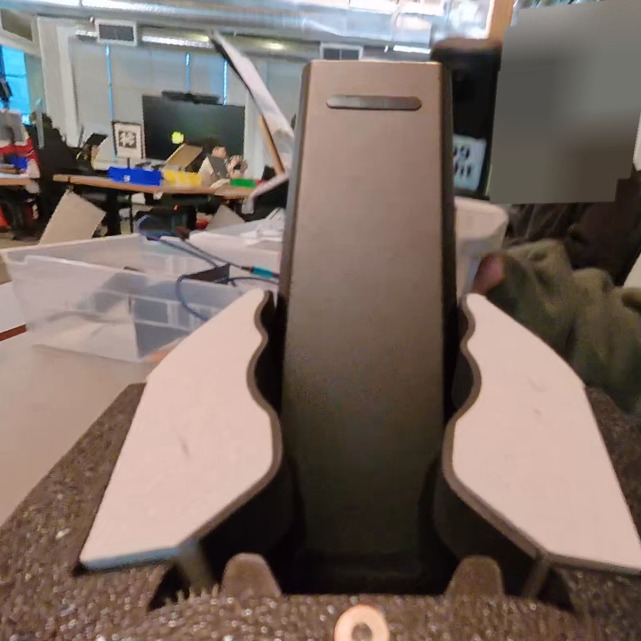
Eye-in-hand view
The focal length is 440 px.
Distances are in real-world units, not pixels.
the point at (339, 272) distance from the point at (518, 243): 42 inches.
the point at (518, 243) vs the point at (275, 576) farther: The point at (518, 243).
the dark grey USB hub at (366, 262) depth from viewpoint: 5 inches.
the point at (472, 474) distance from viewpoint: 3 inches.
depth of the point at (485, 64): 9 inches.
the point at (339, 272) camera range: 5 inches.
